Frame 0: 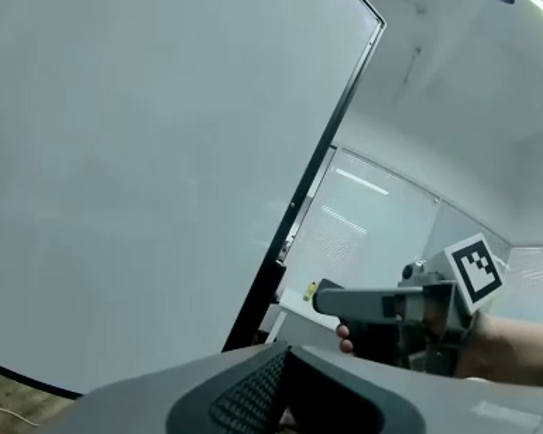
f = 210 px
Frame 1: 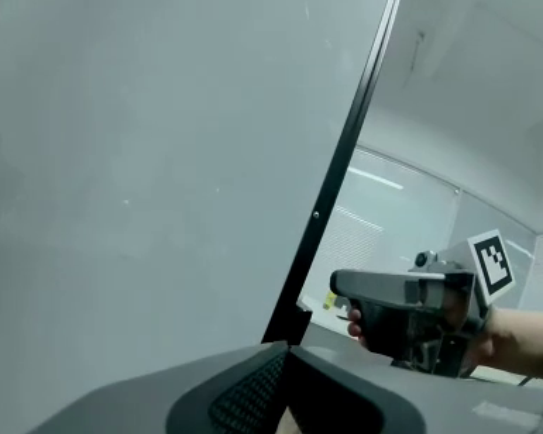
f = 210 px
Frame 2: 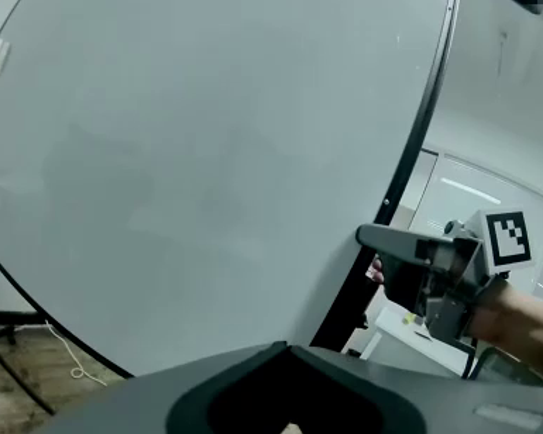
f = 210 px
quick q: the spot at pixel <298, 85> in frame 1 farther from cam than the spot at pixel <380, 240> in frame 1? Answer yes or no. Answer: No.
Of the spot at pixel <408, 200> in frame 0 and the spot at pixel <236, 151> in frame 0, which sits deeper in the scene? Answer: The spot at pixel <408, 200> in frame 0.
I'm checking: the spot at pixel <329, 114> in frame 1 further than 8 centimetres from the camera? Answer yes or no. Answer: Yes.
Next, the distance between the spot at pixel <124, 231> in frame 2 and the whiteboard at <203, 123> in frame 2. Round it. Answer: ~20 centimetres.
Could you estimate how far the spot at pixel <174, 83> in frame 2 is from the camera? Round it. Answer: ~29 centimetres.
